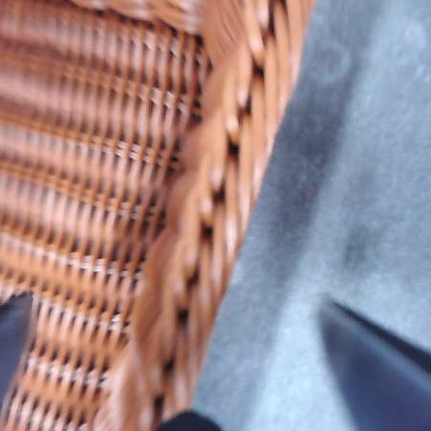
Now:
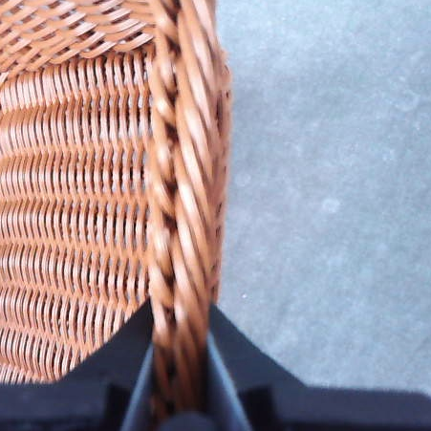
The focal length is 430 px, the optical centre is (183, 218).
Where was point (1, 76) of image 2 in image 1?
out of view
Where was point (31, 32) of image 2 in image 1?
out of view
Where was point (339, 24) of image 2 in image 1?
out of view
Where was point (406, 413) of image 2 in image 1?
on the gripper
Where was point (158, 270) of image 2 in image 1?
moved
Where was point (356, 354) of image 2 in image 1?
out of view
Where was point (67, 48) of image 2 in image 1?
out of view
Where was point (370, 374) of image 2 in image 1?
out of view
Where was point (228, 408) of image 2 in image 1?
on the gripper
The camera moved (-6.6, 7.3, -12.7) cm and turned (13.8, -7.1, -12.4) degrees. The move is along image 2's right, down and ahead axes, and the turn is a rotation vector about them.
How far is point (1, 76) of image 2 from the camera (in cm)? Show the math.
Match in image 1: out of view, so can't triangulate
Estimated depth ≈ 22.9 cm
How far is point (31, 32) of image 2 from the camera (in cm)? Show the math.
Match in image 1: out of view, so can't triangulate
Estimated depth ≈ 19.1 cm
